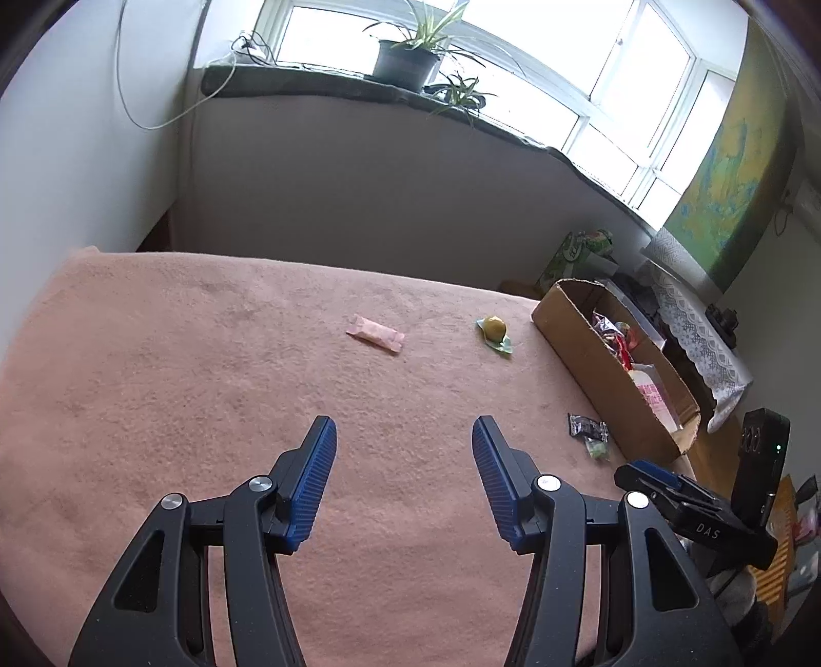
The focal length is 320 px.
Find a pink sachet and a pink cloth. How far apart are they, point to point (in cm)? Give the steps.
Pink sachet: pixel (366, 330), depth ≈ 27.4 cm
Pink cloth: pixel (152, 376), depth ≈ 17.4 cm
Offset in the image plane ≈ 15.3 cm
Depth offset = 27.4 − 17.4 = 10.0 cm
Total distance = √(offset in the image plane² + depth offset²) = √(15.3² + 10.0²) = 18.3 cm
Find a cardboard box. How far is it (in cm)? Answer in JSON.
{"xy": [563, 316], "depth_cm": 33.9}
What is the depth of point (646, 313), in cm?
90.7
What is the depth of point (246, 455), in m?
0.170
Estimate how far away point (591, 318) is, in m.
0.451
